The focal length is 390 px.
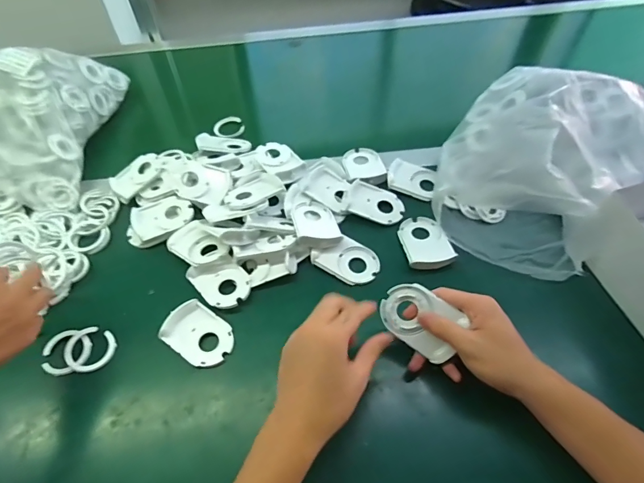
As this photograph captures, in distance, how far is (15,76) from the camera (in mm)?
569

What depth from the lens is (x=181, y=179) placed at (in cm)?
55.0

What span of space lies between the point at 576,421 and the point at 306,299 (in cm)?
28.3

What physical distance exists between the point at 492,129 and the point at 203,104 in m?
2.159

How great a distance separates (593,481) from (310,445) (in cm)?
24.8

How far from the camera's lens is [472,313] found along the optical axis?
0.378 metres

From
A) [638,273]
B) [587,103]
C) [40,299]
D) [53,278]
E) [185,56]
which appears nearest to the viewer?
[40,299]

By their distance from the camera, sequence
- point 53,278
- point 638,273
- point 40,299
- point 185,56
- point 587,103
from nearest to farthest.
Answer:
1. point 40,299
2. point 638,273
3. point 53,278
4. point 587,103
5. point 185,56

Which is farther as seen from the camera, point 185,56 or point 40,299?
point 185,56

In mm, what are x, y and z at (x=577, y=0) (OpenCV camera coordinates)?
(1004, -944, 1633)

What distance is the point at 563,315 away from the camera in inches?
20.45

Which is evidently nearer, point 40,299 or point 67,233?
point 40,299

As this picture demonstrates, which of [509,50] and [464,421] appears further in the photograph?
[509,50]

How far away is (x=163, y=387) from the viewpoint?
0.405 m

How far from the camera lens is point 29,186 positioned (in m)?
0.563

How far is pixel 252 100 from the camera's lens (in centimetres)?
238.5

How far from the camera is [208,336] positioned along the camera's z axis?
431 millimetres

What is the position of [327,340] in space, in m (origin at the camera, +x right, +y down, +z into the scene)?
(0.004, 0.082, 0.317)

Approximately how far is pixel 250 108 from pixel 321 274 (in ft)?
7.079

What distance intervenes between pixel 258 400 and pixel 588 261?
16.44 inches

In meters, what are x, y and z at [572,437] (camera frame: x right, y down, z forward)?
(0.211, 0.167, 0.329)

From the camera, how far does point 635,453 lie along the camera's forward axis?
30.7cm

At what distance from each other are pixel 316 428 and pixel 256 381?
0.394ft
